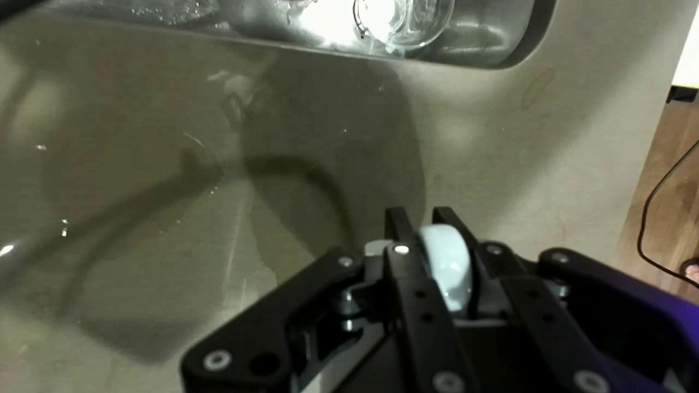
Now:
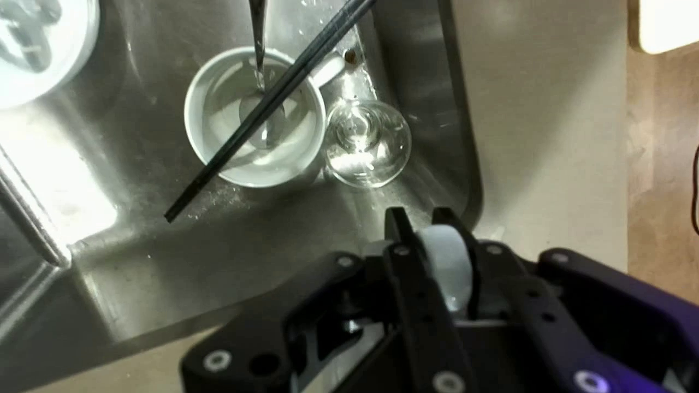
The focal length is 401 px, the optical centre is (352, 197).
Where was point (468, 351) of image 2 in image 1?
on the gripper
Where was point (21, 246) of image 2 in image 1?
out of view
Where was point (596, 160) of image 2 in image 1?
[658, 40]
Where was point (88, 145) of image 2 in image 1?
out of view
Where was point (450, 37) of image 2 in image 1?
out of view
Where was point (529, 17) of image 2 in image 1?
out of view
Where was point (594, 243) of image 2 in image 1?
[621, 139]
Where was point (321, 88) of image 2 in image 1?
out of view
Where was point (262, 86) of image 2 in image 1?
out of view
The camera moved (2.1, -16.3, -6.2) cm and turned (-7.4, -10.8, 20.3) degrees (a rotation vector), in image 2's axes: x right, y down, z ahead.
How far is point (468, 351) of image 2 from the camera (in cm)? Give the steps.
Match in image 1: it moves with the camera, so can't triangulate
Estimated depth ≈ 8.7 cm
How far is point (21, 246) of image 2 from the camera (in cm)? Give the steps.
Match in image 1: out of view, so can't triangulate
Estimated depth ≈ 38.3 cm
